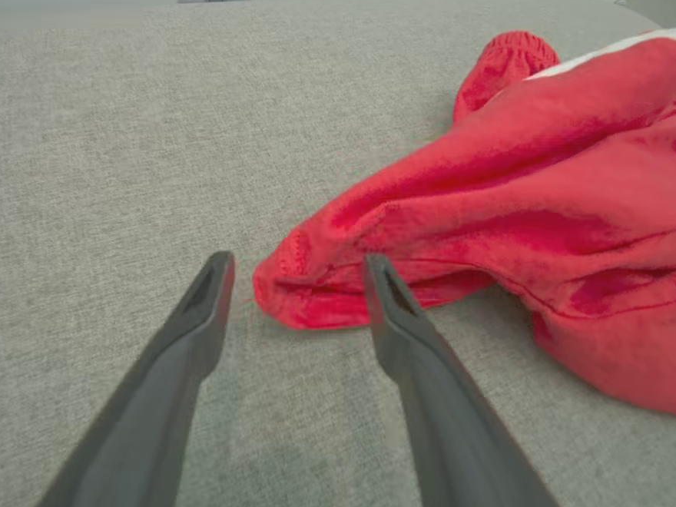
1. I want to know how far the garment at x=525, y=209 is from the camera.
About 12.5 cm.
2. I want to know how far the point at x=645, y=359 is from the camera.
About 14.7 cm.
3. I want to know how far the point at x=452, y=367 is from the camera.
About 7.5 cm.
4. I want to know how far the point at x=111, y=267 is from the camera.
About 13.4 cm.
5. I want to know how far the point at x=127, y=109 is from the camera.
About 17.7 cm.
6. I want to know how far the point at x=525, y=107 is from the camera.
About 14.2 cm.
